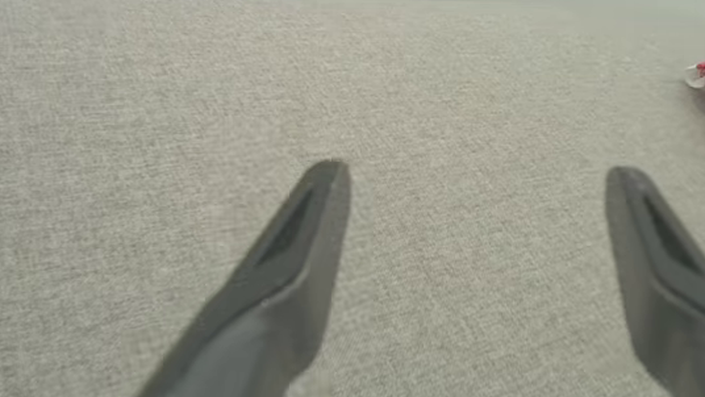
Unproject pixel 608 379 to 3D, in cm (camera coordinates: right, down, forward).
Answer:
(8.1, 5.8, 19.9)

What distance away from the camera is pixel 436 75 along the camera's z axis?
0.316 m

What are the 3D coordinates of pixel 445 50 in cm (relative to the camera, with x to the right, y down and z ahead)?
(5.0, -8.1, 34.3)

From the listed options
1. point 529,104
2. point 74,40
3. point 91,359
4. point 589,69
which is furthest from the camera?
point 589,69

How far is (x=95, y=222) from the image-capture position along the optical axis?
203 millimetres

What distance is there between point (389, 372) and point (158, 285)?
69 millimetres

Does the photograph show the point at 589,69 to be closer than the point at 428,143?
No

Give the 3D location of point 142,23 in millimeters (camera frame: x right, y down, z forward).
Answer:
(-95, -81, 305)

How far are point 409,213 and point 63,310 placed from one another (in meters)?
0.111

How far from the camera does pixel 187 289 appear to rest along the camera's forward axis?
7.52 inches

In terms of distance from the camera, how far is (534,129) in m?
0.295

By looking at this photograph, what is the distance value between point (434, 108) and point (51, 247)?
0.164 meters

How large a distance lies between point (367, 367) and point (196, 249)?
6.2 cm

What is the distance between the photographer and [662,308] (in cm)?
7.7

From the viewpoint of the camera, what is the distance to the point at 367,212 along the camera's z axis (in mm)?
229

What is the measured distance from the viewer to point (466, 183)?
254mm

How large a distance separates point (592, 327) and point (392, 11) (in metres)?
0.245

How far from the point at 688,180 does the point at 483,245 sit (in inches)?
5.40

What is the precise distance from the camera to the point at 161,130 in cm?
23.9

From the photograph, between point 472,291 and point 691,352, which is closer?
point 691,352

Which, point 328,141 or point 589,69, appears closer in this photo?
point 328,141

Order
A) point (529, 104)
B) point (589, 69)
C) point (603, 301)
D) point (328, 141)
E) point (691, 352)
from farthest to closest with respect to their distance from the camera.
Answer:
point (589, 69) → point (529, 104) → point (328, 141) → point (603, 301) → point (691, 352)

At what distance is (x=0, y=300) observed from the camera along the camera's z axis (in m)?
0.178
